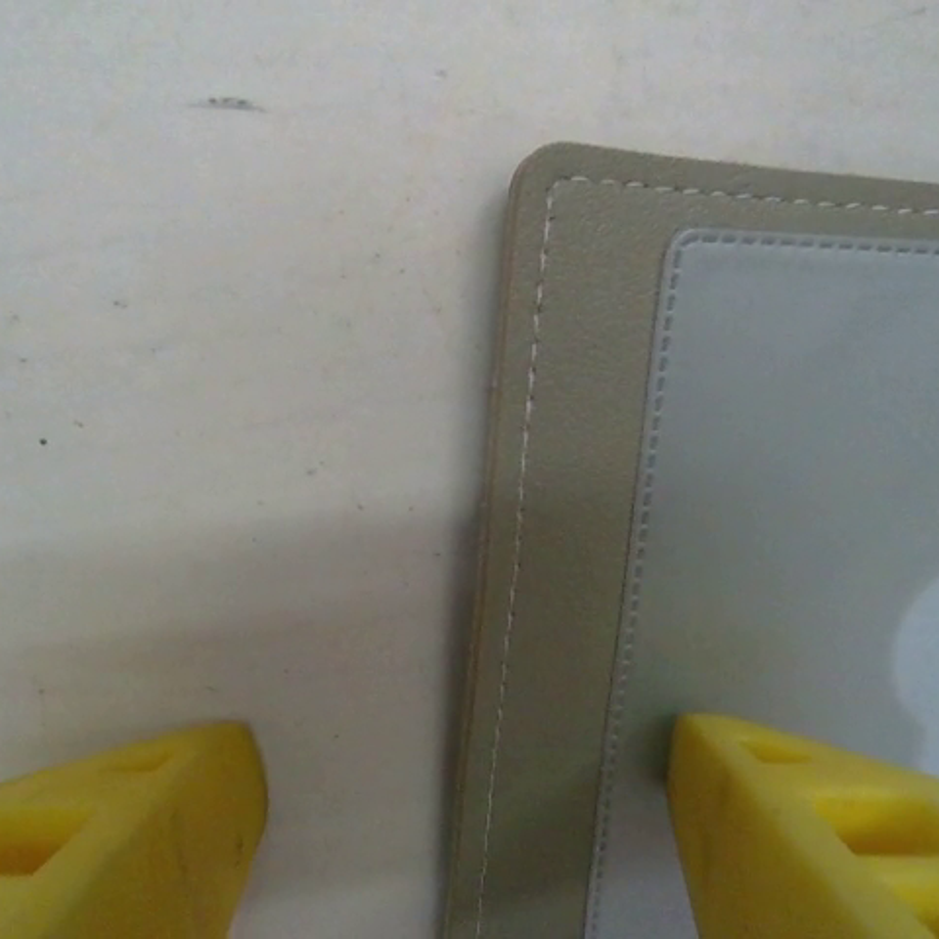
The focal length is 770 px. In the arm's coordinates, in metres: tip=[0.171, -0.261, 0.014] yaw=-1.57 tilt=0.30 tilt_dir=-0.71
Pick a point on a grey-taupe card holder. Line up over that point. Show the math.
Grey-taupe card holder: at (777, 490)
Going straight down, the gripper lands at: (454, 754)
Gap right in the picture ≈ 0.039 m
Gap up in the picture ≈ 0.031 m
Picture right, in the arm's axes = (cos(yaw), sin(yaw)) = (cos(-1.57), sin(-1.57)) = (0.001, -1.000)
Picture up, in the arm's axes = (-sin(yaw), cos(yaw)) = (1.000, 0.001)
Move = gap right × picture right + gap up × picture up = 0.039 × (0.001, -1.000) + 0.031 × (1.000, 0.001) = (0.031, -0.039) m
New position = tip + move = (0.171, -0.261) + (0.031, -0.039) = (0.202, -0.300) m
Distance to move = √(0.031² + (-0.039)²) = 0.050 m
Lined up to begin with (within 0.02 m)? 0.050 ≥ 0.02, so no
